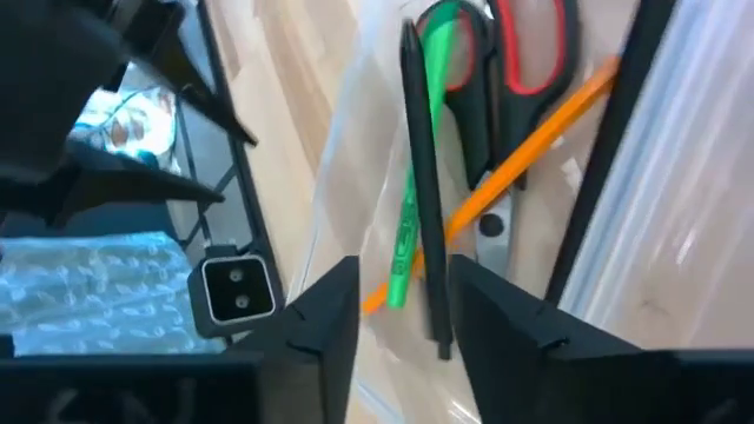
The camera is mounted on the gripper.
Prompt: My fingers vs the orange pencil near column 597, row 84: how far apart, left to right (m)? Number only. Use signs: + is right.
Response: +0.066

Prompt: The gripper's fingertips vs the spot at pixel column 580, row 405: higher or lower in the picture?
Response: higher

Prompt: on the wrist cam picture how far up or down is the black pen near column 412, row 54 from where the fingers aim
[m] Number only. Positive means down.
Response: -0.060

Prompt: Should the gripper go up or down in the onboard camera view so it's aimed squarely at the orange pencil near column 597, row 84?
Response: up

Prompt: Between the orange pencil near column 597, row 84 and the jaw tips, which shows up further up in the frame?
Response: the orange pencil near column 597, row 84

